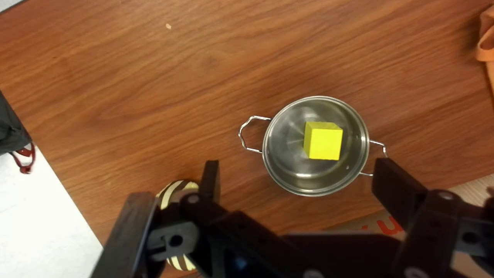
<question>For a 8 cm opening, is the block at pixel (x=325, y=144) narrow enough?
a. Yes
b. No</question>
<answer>a</answer>
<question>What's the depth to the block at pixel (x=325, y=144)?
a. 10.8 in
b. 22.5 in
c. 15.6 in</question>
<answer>a</answer>
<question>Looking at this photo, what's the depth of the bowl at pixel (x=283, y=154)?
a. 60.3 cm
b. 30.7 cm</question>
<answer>b</answer>
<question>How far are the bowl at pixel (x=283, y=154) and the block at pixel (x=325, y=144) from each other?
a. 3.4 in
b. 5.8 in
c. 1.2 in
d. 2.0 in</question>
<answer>d</answer>
